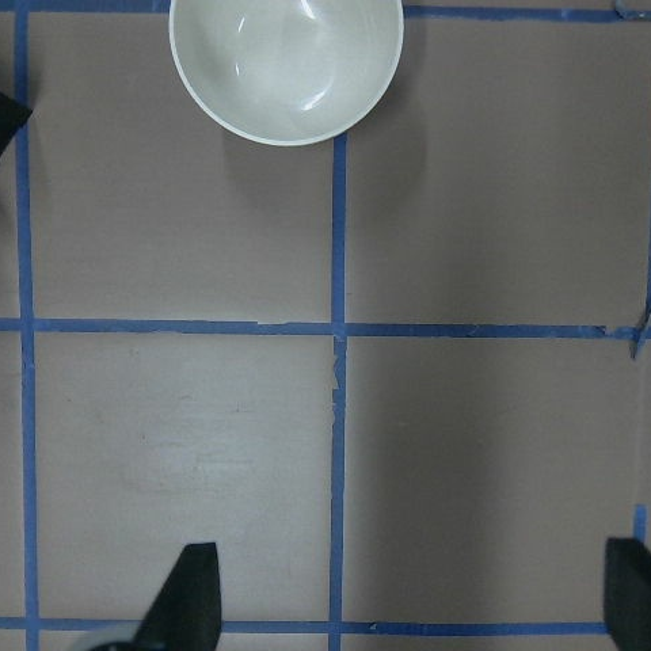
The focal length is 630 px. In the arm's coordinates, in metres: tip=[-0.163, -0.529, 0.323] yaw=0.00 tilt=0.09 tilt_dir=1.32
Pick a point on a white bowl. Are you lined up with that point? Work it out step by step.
White bowl: pixel (285, 61)
Where the gripper would land: (369, 391)
Error right in the picture ≈ -0.058 m
Error up in the picture ≈ 0.248 m
Picture right, in the arm's axes = (cos(yaw), sin(yaw)) = (cos(0.00), sin(0.00)) = (1.000, 0.000)
Picture up, in the arm's axes = (-sin(yaw), cos(yaw)) = (0.000, 1.000)
Move = error right × picture right + error up × picture up = -0.058 × (1.000, 0.000) + 0.248 × (0.000, 1.000) = (-0.058, 0.248) m
New position = tip + move = (-0.163, -0.529) + (-0.058, 0.248) = (-0.221, -0.281) m
Length of the move = √((-0.058)² + 0.248²) = 0.255 m
Lined up (within 0.02 m)? 0.255 ≥ 0.02, so no
